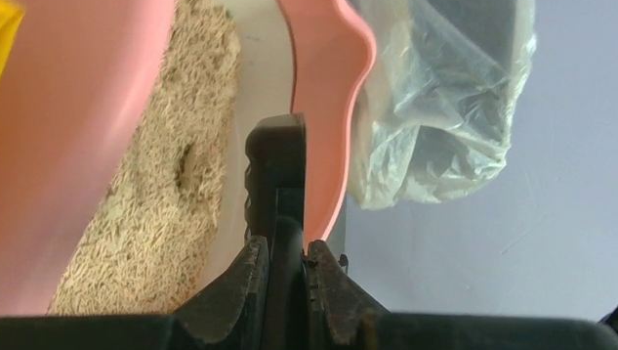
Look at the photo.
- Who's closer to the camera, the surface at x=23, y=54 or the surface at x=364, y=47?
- The surface at x=23, y=54.
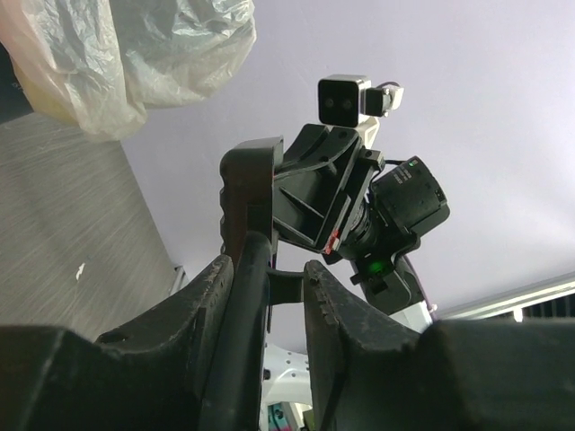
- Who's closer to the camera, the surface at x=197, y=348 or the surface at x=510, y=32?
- The surface at x=197, y=348.
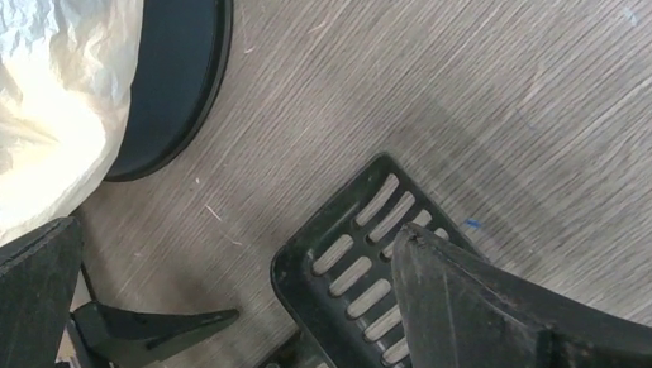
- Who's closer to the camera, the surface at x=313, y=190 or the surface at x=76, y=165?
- The surface at x=76, y=165.
